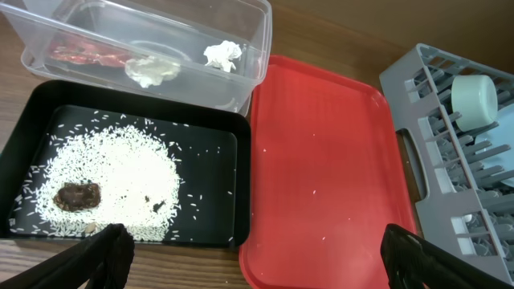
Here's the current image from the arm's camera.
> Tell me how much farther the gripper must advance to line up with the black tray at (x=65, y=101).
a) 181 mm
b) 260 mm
b
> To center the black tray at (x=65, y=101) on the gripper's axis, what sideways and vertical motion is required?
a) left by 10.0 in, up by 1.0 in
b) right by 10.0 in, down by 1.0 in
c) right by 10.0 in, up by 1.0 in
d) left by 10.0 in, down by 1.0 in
d
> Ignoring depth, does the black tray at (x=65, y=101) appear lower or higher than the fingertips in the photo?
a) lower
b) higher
b
